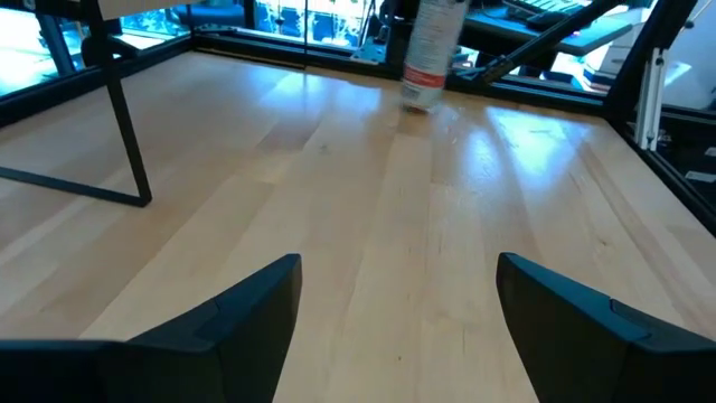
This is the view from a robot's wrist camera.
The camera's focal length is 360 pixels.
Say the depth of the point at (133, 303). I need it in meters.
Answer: 0.220 m from the camera.
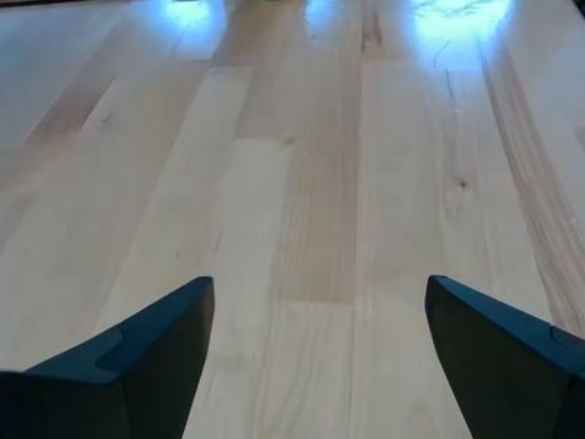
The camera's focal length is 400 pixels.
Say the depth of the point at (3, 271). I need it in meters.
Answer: 0.248 m from the camera.
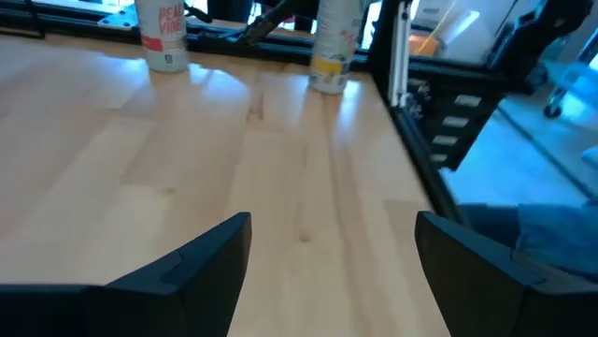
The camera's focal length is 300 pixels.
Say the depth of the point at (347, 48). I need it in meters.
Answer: 0.395 m from the camera.
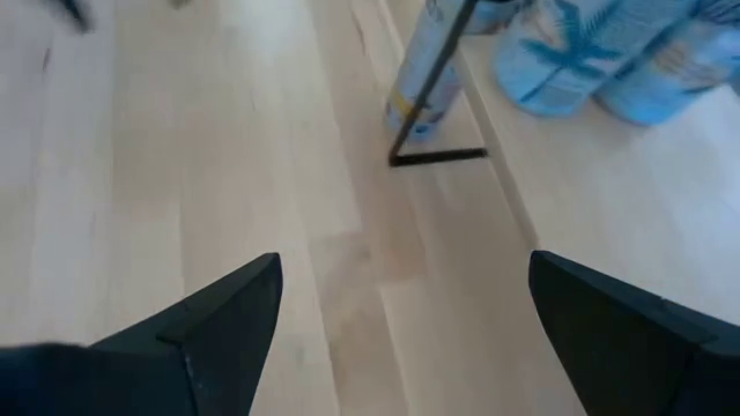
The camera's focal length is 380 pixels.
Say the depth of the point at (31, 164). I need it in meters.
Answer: 0.278 m from the camera.
